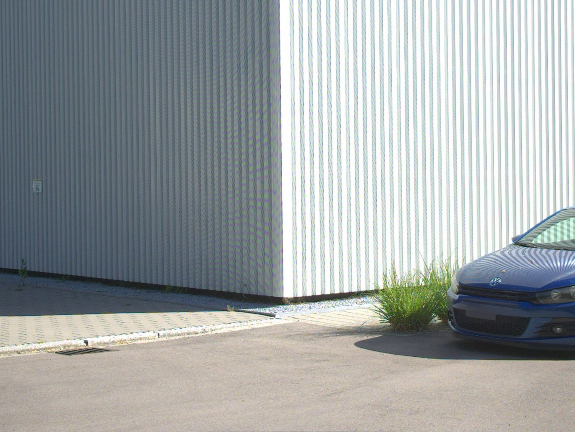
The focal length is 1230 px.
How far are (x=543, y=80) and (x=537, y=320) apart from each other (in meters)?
7.38

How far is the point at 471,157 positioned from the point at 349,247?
97.7 inches

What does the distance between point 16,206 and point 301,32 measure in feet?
25.2

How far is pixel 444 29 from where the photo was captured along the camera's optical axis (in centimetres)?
1631

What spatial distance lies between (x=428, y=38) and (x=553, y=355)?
250 inches

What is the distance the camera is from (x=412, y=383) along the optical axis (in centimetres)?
983

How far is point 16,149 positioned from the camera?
2047cm

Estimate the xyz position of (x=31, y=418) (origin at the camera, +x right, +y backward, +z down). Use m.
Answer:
(-1.73, -8.34, 1.36)

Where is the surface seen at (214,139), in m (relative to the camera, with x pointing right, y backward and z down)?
(-0.94, -15.95, -0.98)

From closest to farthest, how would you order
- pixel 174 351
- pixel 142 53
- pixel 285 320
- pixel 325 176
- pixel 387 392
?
pixel 387 392
pixel 174 351
pixel 285 320
pixel 325 176
pixel 142 53

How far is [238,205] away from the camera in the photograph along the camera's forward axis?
1561 centimetres

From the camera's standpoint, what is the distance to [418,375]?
33.8 ft

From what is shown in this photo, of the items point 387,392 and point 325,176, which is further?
point 325,176

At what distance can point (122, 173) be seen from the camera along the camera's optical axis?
701 inches

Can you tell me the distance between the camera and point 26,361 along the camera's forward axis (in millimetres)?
11690

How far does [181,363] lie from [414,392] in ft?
8.21

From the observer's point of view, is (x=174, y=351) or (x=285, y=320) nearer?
(x=174, y=351)

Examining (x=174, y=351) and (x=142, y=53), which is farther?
(x=142, y=53)

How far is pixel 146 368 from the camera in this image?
35.6 feet

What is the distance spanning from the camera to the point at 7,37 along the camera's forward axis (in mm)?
20609

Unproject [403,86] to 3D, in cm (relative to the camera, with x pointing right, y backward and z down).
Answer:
(149, -1585, -165)

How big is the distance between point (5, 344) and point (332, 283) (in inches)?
172

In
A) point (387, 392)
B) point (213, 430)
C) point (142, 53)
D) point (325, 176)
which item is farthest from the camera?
point (142, 53)
